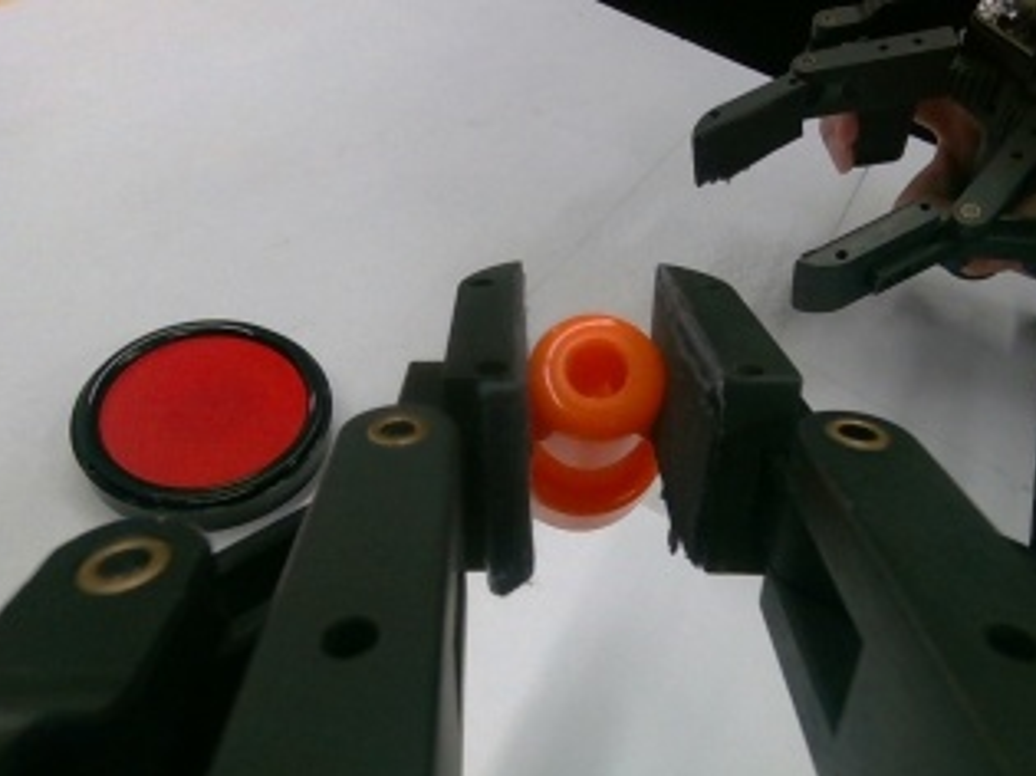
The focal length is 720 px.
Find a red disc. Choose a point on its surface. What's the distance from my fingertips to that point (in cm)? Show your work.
Where the fingertips would meet: at (570, 363), depth: about 10.8 cm
Red disc: at (208, 402), depth: about 20.6 cm
Ahead = object depth - fingertip depth = 20.6 - 10.8 = 9.8 cm
Right of the fingertips: about -10.0 cm
Down from the fingertips: about 0.7 cm
Total distance = sqrt(ahead^2 + right^2 + down^2) = sqrt(9.8^2 + (-10.0)^2 + 0.7^2) = 14.0 cm
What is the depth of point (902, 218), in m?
0.194
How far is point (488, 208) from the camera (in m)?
0.310
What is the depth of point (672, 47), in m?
0.455
